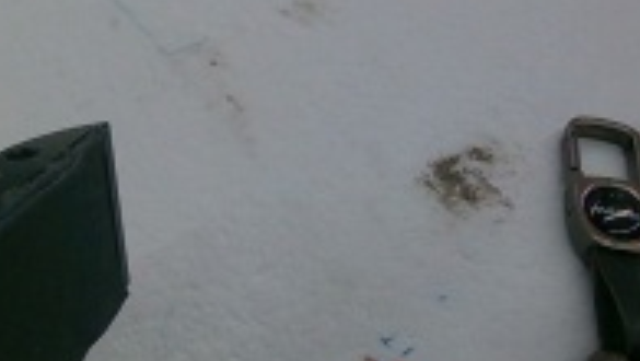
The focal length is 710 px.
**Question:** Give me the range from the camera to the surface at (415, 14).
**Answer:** 21.7 cm.

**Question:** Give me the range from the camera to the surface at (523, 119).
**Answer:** 19.5 cm.

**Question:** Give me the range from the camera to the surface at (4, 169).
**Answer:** 8.6 cm.

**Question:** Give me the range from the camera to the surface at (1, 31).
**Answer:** 20.4 cm.

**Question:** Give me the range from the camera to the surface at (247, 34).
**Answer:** 20.8 cm.

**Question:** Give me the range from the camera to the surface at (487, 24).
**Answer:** 21.6 cm.

